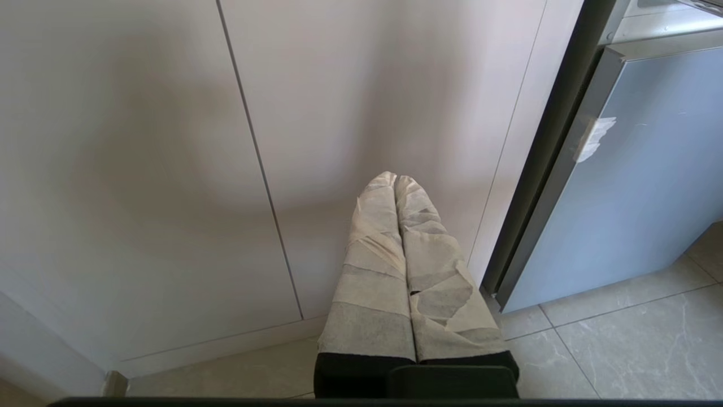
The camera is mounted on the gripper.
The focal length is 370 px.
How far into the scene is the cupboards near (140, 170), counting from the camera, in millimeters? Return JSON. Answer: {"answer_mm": 552}
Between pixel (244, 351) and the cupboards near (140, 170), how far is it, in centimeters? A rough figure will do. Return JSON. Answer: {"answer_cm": 64}
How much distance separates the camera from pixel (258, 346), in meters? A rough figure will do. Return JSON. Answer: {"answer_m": 1.01}
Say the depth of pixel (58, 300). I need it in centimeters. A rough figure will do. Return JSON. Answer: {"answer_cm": 68}
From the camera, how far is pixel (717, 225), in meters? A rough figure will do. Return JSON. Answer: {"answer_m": 1.32}
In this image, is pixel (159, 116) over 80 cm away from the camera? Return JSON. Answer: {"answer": false}
